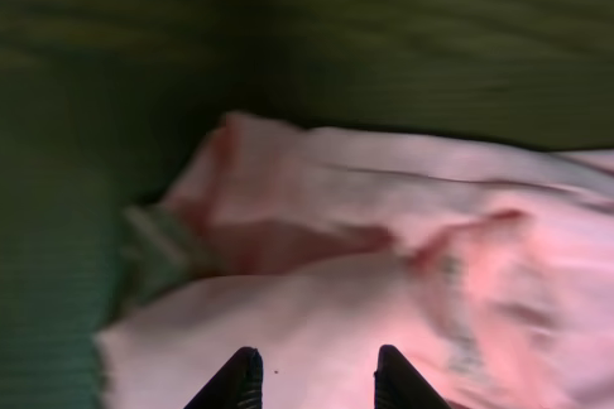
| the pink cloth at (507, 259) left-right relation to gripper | Right. |
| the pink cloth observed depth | 20.7 cm. |
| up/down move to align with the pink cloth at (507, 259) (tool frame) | Down 3.6 cm. |
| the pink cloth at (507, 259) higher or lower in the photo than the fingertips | Higher. |
